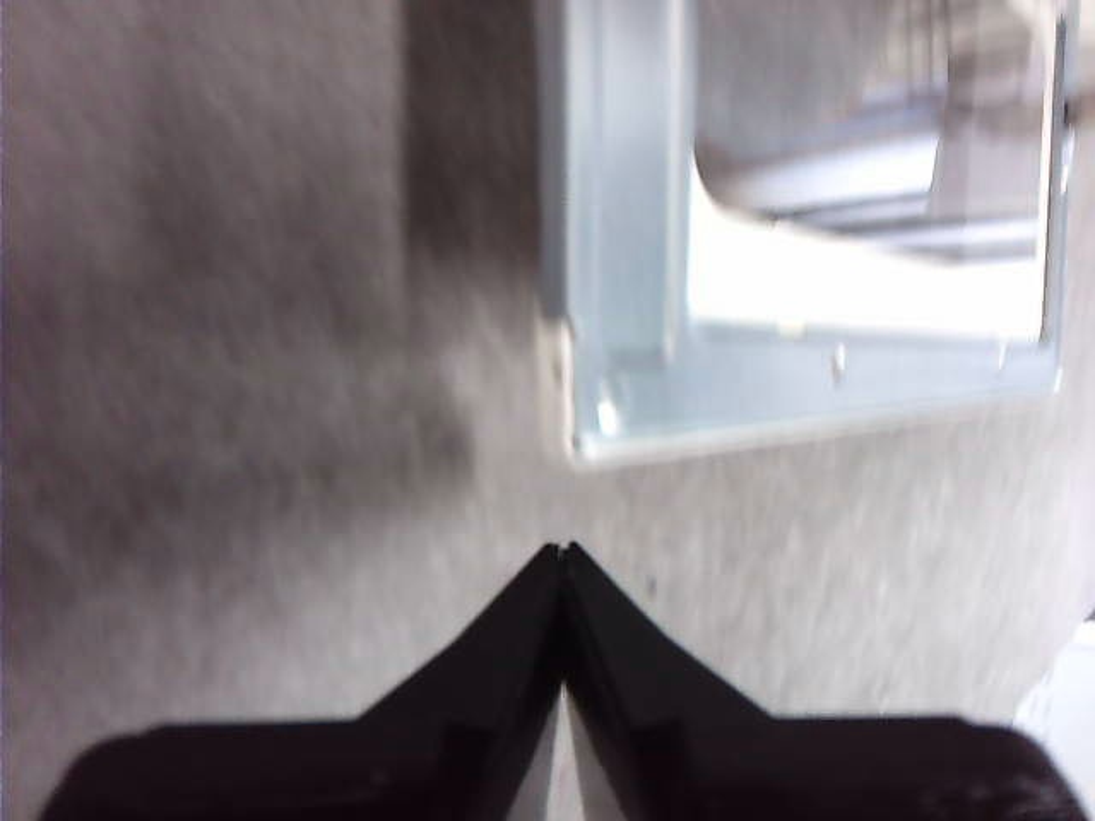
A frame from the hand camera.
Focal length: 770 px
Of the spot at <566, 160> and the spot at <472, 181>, the spot at <566, 160> is higher.
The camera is 12.2 centimeters above the floor.
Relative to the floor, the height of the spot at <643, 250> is 4.5 centimeters.
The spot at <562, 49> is 4.3 centimeters above the floor.
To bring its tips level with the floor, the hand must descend 3.9 centimeters.
